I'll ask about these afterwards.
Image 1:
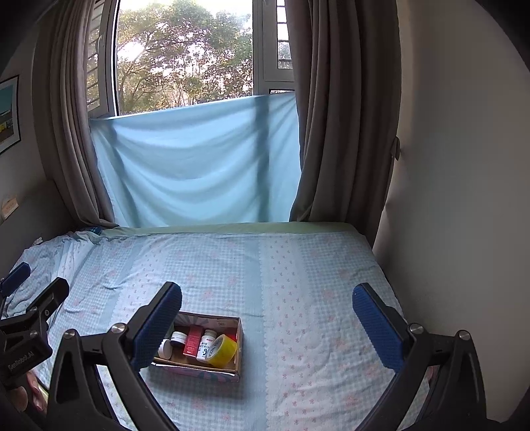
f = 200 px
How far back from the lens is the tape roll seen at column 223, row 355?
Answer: 0.429 meters
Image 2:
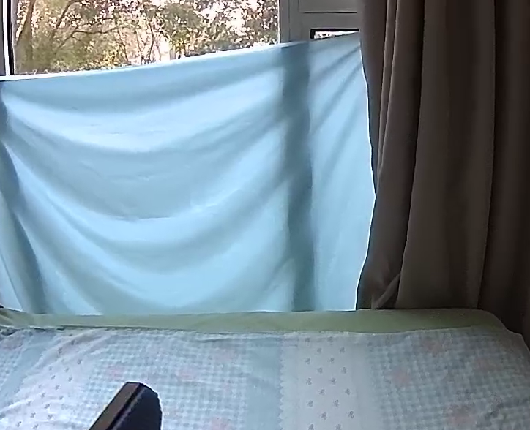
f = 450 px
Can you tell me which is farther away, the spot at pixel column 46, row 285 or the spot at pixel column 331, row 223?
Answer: the spot at pixel column 46, row 285
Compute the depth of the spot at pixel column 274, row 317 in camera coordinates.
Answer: 1.025 meters
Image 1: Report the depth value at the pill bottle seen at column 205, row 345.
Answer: 0.500 meters
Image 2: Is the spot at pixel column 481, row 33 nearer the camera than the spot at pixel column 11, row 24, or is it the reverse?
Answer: the spot at pixel column 481, row 33
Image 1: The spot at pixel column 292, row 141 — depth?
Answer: 0.994 meters
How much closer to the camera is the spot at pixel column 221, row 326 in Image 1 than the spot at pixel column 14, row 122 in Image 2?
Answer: 0.644 meters
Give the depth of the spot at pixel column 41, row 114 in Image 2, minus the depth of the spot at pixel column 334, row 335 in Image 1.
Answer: 0.628 meters
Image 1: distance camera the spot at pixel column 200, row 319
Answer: 0.540 meters
